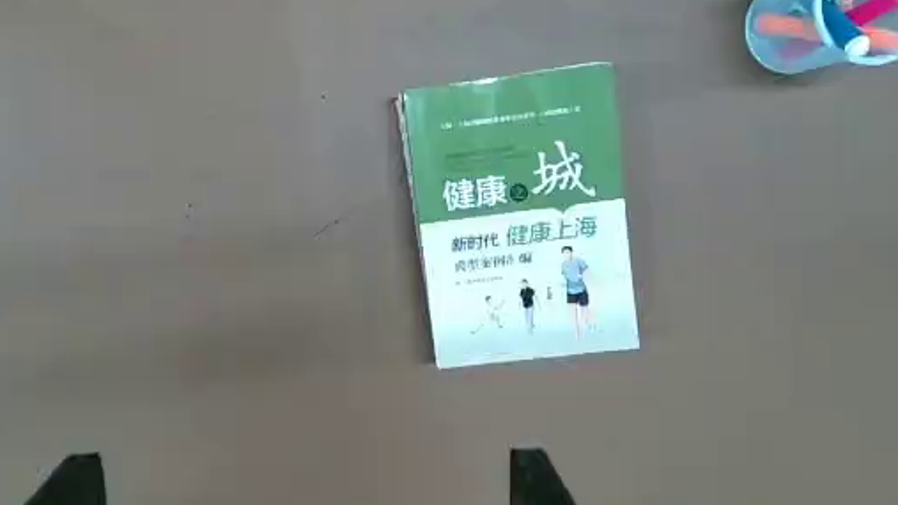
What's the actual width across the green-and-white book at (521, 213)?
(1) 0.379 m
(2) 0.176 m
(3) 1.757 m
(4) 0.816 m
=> 2
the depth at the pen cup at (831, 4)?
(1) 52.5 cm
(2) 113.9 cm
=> 1
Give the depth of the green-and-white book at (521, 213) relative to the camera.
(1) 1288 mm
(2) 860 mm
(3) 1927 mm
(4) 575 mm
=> 4
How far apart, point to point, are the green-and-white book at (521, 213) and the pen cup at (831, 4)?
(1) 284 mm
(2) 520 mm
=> 1
